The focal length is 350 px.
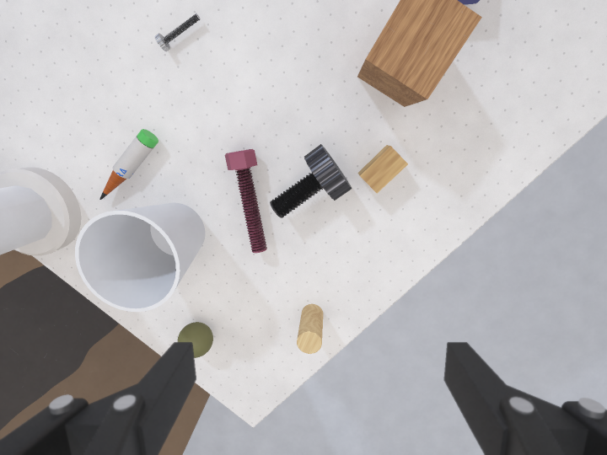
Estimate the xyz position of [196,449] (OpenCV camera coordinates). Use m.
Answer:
(-0.453, 0.944, 1.481)

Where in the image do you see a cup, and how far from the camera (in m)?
[138, 254], 0.338 m

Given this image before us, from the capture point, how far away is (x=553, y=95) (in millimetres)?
301

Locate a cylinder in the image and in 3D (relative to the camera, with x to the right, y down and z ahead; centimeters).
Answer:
[310,329], at (0.7, 9.5, 32.3)

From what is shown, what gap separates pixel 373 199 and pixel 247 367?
0.239 meters

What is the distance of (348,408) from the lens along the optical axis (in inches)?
53.74

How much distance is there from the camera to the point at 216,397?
41.4 centimetres

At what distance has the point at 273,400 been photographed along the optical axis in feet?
1.343

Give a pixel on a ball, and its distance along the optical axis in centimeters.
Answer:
(197, 337), 35.8 centimeters

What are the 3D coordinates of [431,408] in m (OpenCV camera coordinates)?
(0.489, 0.693, 1.335)

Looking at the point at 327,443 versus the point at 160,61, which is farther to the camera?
the point at 327,443

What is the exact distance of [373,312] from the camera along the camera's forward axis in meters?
0.369

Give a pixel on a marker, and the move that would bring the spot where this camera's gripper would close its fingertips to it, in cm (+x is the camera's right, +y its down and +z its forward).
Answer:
(131, 160), offset (-16.7, -10.5, 21.7)

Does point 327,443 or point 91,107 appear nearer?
point 91,107

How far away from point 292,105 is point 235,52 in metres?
0.068

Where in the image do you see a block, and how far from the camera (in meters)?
(383, 168), 0.305 meters

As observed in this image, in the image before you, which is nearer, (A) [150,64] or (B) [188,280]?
(A) [150,64]

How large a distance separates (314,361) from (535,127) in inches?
12.52

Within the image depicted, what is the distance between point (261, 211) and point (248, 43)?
0.502 ft

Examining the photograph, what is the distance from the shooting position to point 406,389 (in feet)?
4.337

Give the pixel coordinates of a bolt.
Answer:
(311, 184)

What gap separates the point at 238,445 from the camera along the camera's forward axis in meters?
1.458

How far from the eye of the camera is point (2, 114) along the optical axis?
343 mm
